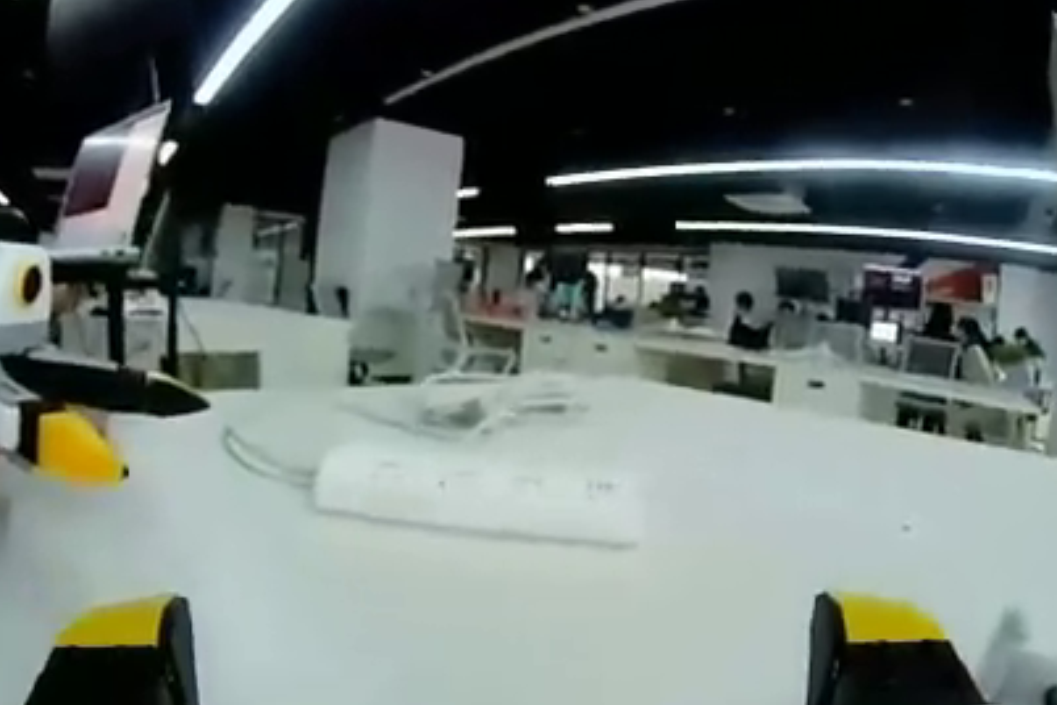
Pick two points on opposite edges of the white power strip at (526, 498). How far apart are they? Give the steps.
Real size ≈ 20.2 cm
Opposite edges: (320, 470), (643, 514)
Apparent size = √((643 − 320)² + (514 − 470)²) = 326 px
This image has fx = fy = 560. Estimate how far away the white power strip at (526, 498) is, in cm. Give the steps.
Distance = focal length × real size / apparent size = 560 × 20.2 / 326 = 34.7 cm
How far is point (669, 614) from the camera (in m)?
0.241
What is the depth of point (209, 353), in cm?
192.4
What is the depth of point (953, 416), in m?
2.115
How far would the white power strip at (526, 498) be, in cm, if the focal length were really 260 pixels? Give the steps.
Distance = focal length × real size / apparent size = 260 × 20.2 / 326 = 16.1 cm
